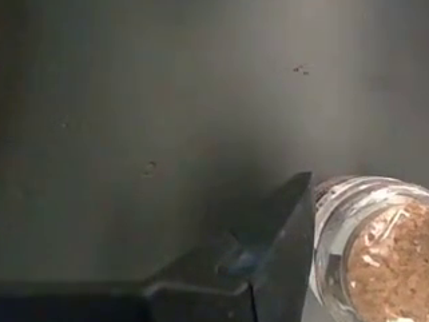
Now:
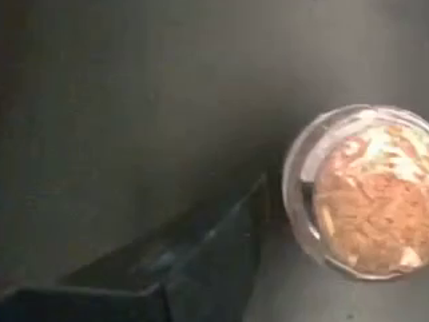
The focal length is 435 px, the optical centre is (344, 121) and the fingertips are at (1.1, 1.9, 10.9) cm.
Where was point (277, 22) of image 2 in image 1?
[266, 93]
